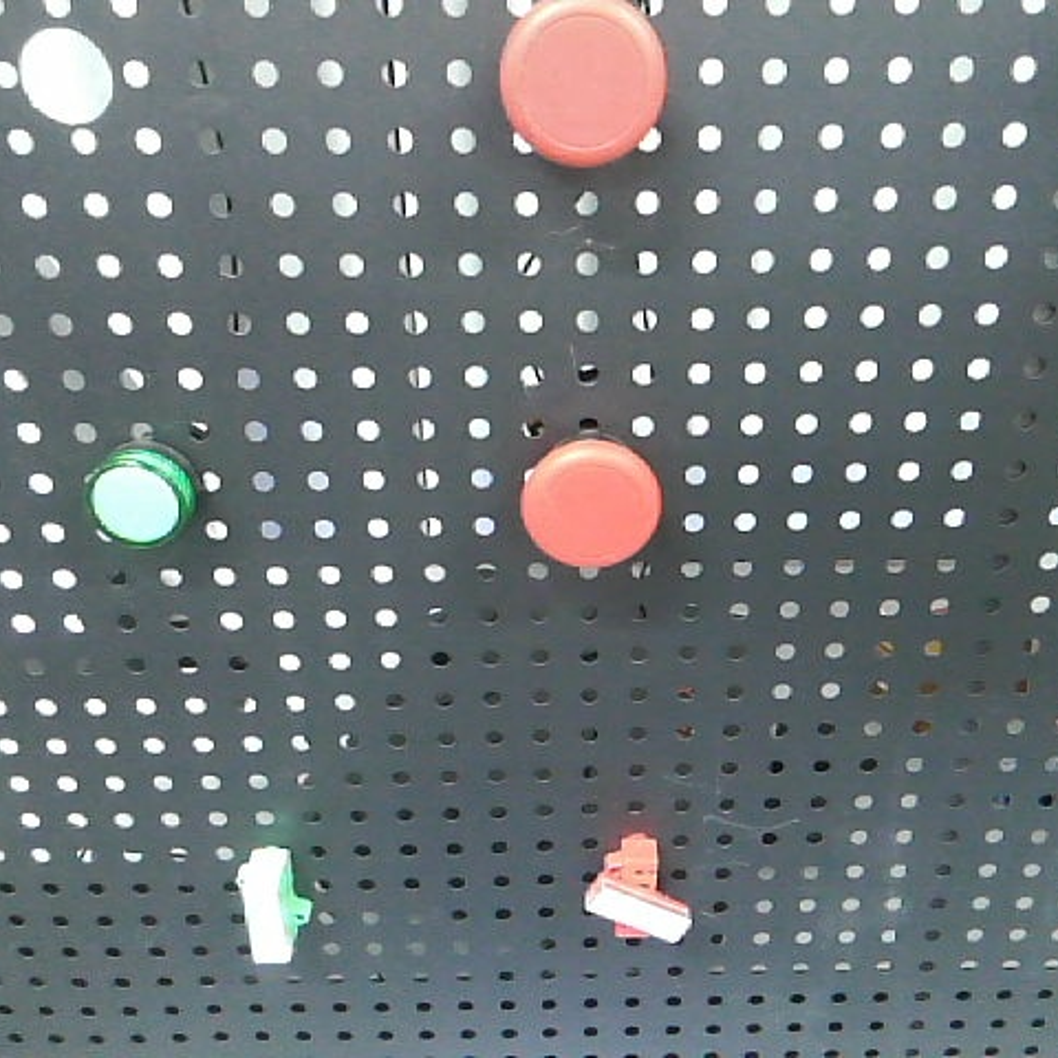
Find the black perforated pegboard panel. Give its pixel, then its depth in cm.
(422, 527), 32.5 cm
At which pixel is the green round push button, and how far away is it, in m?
(137, 494), 0.304 m
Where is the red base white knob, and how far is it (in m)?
(631, 871), 0.375 m
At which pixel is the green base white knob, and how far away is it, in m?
(270, 869), 0.372 m
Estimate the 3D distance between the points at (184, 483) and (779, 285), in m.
0.174
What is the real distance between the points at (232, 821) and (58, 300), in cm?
18.2
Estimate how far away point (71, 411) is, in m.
0.307
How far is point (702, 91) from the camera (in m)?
0.276
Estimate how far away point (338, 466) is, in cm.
31.5
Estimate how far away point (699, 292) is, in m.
0.297
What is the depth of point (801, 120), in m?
0.279
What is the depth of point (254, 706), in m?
0.352
